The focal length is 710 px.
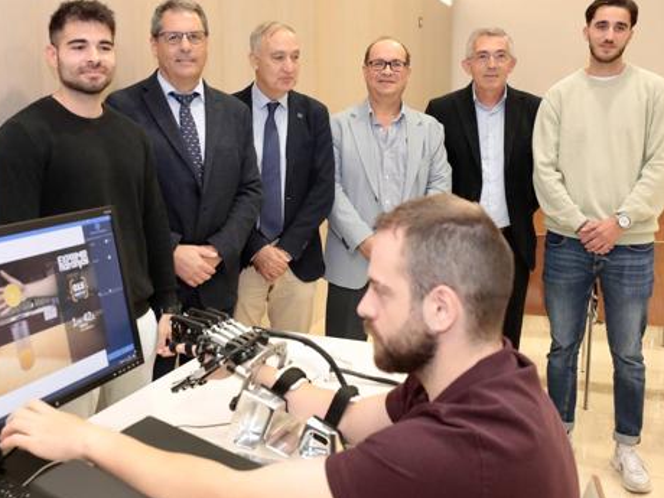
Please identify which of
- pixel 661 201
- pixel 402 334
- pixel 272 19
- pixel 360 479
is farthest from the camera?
pixel 272 19

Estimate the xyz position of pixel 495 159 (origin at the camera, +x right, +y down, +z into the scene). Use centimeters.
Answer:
(73, -40, 321)

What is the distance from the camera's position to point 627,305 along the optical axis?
284 centimetres

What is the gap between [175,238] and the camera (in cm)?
243

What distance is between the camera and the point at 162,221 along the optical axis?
218 centimetres

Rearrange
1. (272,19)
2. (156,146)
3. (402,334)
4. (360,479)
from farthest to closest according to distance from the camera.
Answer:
1. (272,19)
2. (156,146)
3. (402,334)
4. (360,479)

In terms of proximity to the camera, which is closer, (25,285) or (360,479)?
(360,479)

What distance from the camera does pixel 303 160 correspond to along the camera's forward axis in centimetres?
291

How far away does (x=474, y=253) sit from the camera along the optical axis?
104 cm

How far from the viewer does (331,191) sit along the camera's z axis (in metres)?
2.93

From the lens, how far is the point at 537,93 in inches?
293

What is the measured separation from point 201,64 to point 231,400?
132cm

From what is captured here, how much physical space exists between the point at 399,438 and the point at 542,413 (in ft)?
0.73

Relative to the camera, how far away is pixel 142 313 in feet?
6.96

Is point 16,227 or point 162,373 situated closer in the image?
point 16,227

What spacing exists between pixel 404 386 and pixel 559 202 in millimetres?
1750

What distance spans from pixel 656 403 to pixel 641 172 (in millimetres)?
1505

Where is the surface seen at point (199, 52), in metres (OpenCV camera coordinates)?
(-0.46, -0.69, 2.46)

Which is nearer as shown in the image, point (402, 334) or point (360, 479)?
point (360, 479)

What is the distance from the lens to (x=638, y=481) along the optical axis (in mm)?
2880

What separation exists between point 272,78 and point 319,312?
2.36 m

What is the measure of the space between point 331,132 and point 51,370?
1.94m

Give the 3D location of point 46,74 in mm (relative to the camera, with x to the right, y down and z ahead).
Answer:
(-940, -576, 2292)
